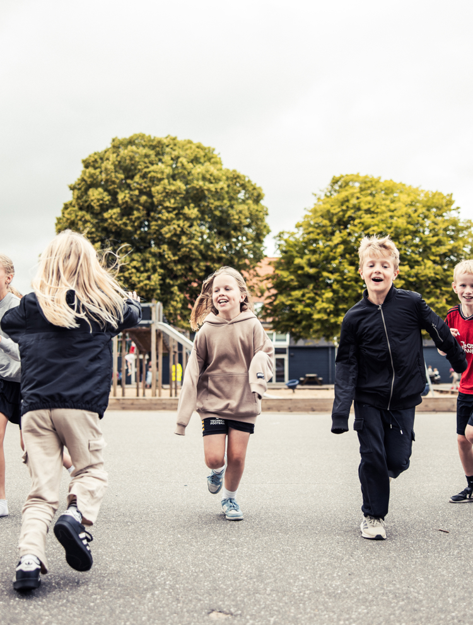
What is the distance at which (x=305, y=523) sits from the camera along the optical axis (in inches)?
162

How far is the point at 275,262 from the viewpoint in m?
29.5

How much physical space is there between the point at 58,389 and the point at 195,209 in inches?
984

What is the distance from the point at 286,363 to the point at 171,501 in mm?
41792

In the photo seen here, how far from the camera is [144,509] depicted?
4.46 m

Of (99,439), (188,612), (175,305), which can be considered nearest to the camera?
(188,612)

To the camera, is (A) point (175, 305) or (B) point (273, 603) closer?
(B) point (273, 603)

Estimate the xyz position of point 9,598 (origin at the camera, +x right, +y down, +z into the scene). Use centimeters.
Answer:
(-105, 133, 270)

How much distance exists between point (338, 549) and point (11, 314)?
7.66 feet

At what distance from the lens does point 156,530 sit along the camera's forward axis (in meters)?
3.90

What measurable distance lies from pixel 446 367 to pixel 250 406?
46206 millimetres

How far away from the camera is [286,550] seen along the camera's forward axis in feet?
11.4

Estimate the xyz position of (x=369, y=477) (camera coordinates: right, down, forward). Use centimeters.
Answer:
(87, 108, 381)

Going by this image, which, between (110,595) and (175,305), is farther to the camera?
(175,305)

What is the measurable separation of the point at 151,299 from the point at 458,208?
16.3 metres

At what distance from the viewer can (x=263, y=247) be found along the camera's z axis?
30.4m

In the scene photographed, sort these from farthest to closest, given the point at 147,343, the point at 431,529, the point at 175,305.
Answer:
the point at 175,305 > the point at 147,343 > the point at 431,529

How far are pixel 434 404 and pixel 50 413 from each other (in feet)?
38.4

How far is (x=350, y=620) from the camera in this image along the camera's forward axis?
2.49m

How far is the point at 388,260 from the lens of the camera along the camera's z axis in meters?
4.02

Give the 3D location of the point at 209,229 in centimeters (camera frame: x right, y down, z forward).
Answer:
(-137, -413, 2894)

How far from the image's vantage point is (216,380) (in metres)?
4.32

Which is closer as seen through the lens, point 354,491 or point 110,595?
point 110,595
